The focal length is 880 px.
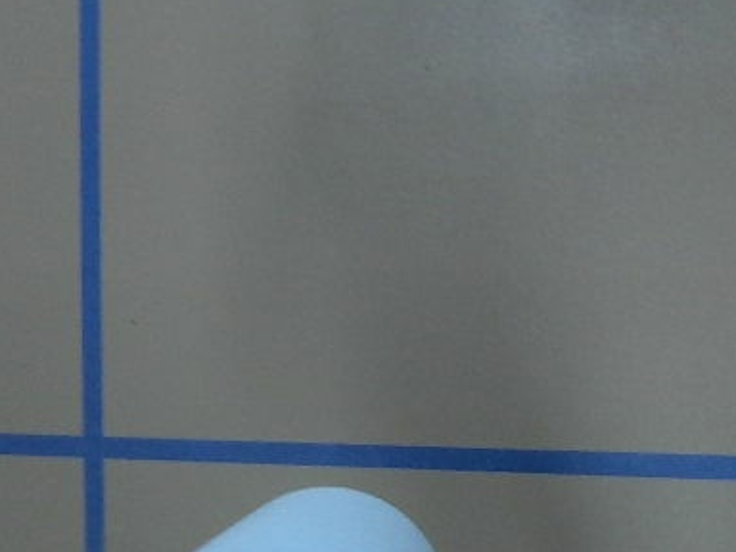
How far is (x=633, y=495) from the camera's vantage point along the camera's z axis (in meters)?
0.362

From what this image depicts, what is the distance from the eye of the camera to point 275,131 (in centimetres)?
39.3

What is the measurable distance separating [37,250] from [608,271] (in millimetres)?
259

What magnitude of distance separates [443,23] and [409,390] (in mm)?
158

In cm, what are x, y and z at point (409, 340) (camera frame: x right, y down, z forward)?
(1.8, 2.8, 38.1)

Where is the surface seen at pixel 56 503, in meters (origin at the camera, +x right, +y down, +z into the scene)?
(-0.145, 0.106, 0.415)

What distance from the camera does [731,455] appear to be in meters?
0.354

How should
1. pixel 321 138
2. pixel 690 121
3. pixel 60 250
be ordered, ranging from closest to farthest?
pixel 690 121
pixel 321 138
pixel 60 250

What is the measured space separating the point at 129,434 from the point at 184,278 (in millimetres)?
76

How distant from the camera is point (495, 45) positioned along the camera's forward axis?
1.224ft

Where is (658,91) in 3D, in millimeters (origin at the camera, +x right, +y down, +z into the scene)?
(119, -76, 360)

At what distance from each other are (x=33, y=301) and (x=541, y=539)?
25.3 centimetres

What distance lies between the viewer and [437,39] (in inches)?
14.87

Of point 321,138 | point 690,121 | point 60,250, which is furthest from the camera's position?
point 60,250

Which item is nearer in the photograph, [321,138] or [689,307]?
[689,307]

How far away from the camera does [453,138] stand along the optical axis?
0.377m

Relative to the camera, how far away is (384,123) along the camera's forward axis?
0.383m

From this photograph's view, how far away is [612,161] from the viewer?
0.363m

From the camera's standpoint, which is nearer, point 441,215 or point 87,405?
point 441,215

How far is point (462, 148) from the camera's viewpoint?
0.376m

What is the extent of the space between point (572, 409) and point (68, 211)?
24.4 centimetres

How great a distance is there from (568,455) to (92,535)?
220 mm
